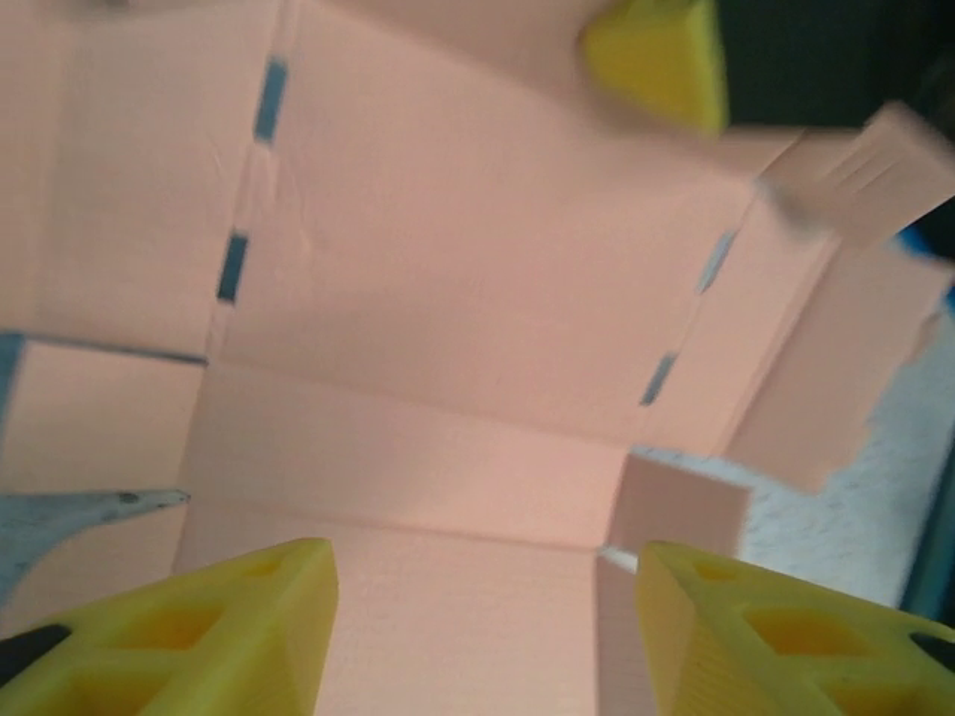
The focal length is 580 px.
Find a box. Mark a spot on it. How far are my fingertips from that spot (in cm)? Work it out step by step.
Where the fingertips would meet: at (485, 570), depth ≈ 9.3 cm
Box: at (488, 284), depth ≈ 17.7 cm
Forward = object depth - fingertip depth = 17.7 - 9.3 = 8.4 cm
Right of the fingertips ≈ 0.2 cm
Down from the fingertips ≈ -5.6 cm
Total distance = sqrt(forward^2 + right^2 + down^2) = sqrt(8.4^2 + 0.2^2 + (-5.6)^2) = 10.1 cm
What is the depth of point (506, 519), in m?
0.208
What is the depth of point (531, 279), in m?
0.179
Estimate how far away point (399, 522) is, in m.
0.189
